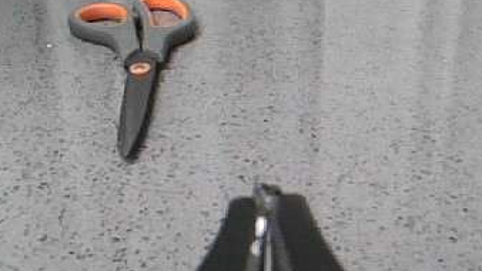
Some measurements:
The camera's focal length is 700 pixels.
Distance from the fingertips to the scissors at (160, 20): 364 millimeters.
